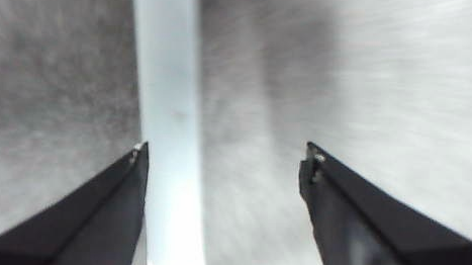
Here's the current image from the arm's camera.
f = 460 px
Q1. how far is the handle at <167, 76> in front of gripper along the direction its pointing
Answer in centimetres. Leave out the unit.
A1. 2.8

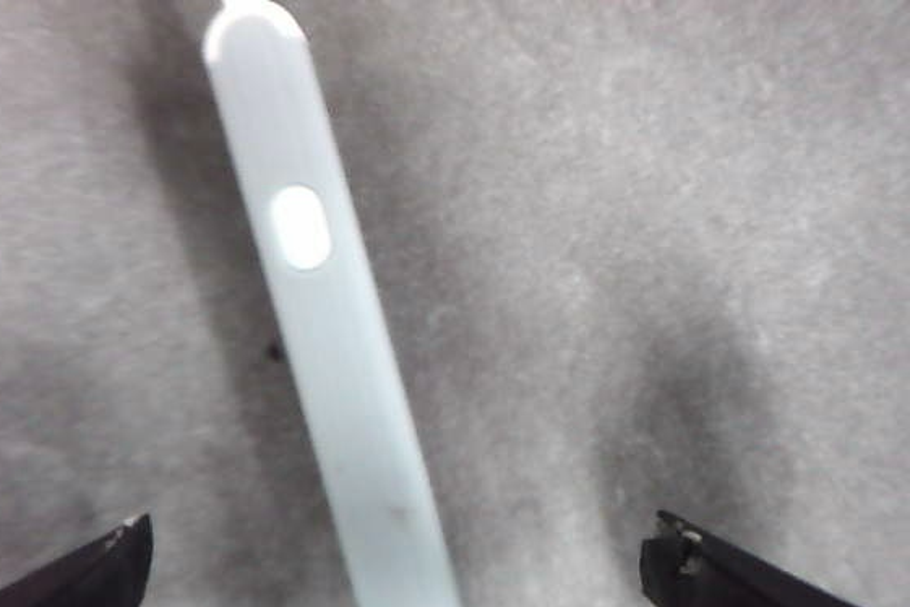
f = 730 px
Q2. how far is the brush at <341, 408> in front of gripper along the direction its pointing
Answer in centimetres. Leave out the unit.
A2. 3.5

